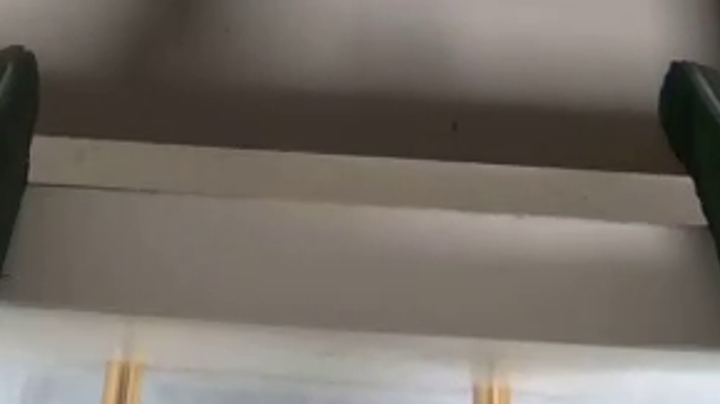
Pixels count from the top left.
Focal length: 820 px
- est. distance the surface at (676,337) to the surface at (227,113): 190 millimetres
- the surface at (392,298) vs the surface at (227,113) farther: the surface at (227,113)
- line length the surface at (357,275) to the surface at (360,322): 7 millimetres
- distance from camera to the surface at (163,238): 124 millimetres
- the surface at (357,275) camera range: 126 millimetres
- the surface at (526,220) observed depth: 128 millimetres
